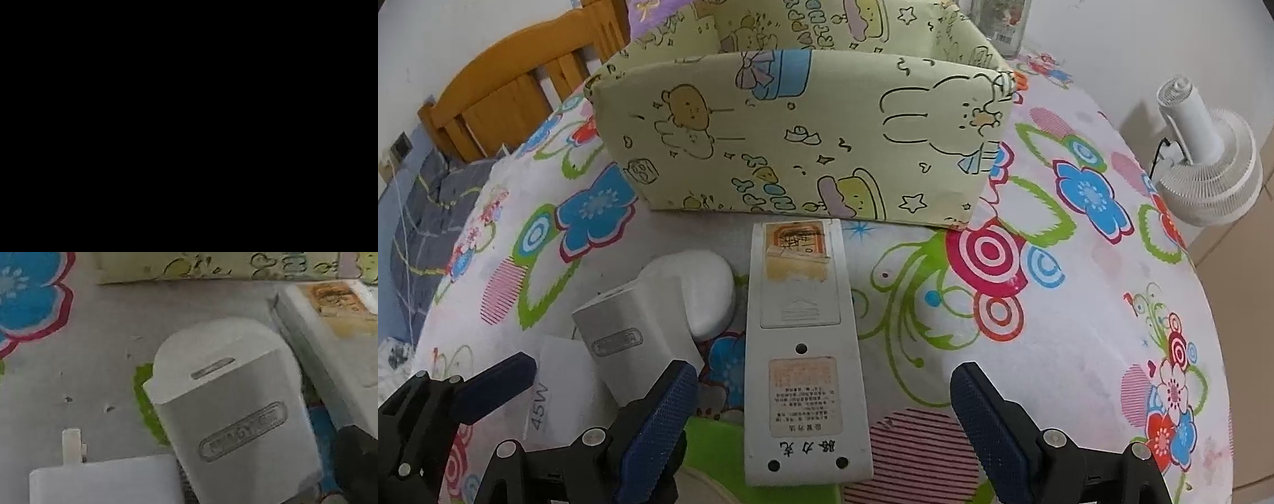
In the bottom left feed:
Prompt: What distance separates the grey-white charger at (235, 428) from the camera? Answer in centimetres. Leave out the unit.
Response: 10.6

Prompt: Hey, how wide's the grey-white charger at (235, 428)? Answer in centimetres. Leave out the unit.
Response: 4.0

